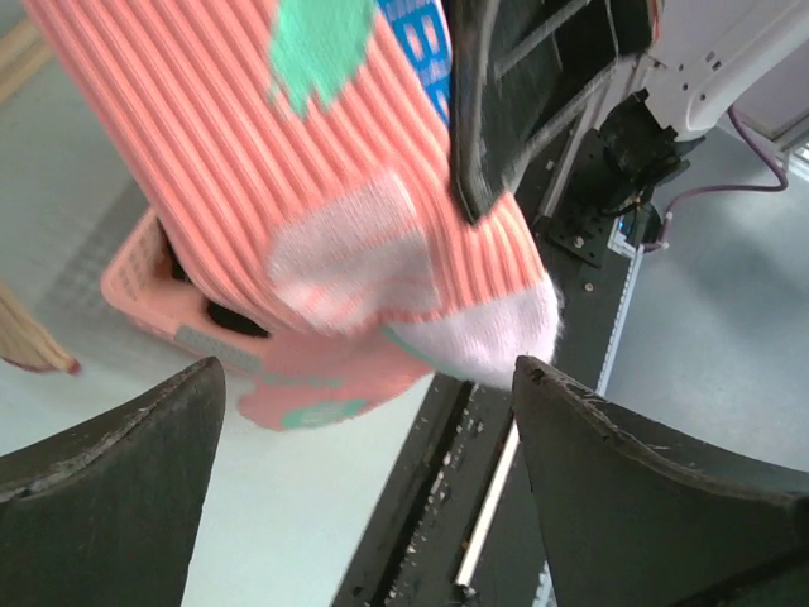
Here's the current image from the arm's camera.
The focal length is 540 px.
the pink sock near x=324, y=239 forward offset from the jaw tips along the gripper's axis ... 1.1 cm
